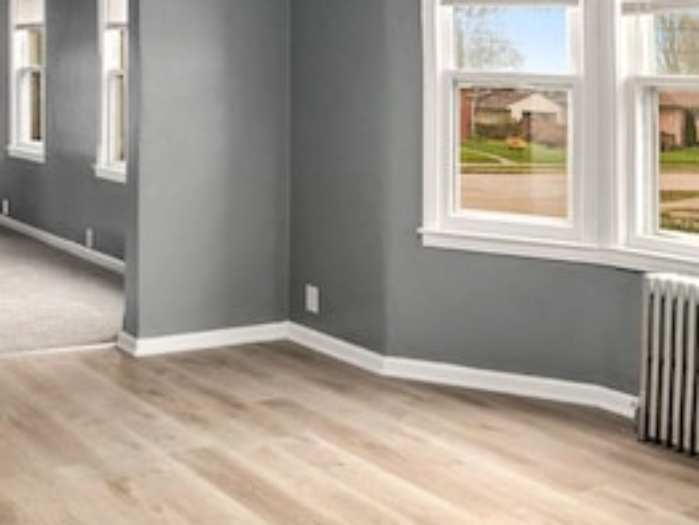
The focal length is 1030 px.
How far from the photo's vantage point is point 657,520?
3.46 meters

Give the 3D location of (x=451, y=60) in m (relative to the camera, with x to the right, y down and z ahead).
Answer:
(0.48, -0.96, 4.86)

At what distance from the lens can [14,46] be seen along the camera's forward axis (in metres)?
9.48

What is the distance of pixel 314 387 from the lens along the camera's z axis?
15.8 ft

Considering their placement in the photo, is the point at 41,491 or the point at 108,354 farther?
the point at 108,354

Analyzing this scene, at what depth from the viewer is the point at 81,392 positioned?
15.1 feet

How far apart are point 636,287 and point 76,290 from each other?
3.80 m

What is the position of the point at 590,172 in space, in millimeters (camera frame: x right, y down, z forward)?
(1044, -398, 4555)

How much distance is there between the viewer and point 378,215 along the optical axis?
16.6 feet

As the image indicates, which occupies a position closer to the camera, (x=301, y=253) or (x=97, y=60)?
(x=301, y=253)

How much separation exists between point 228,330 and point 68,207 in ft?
11.2

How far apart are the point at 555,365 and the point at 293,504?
1.72m

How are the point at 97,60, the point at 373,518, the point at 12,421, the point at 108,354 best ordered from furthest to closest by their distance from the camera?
the point at 97,60, the point at 108,354, the point at 12,421, the point at 373,518

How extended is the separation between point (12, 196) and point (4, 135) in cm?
63

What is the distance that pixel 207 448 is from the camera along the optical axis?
3966mm

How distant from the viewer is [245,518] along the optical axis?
3.35 meters

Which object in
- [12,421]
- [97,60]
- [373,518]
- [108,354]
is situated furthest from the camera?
[97,60]

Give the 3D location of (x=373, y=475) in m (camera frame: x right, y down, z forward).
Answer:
(0.08, 0.75, 3.77)

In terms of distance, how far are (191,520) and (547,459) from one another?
141 cm

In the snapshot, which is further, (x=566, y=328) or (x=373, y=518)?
(x=566, y=328)

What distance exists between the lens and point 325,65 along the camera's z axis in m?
5.27

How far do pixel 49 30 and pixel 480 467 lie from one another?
616cm

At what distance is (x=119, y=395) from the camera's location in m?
4.59
